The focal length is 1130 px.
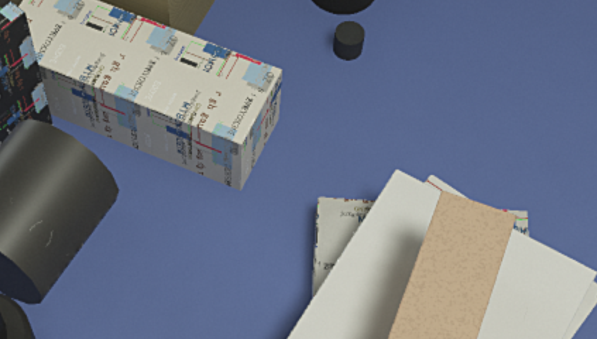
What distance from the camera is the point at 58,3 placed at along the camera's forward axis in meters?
0.850

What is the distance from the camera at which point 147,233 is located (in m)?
0.829

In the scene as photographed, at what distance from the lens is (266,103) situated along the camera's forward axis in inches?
32.33

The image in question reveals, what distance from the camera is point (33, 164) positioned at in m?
0.480
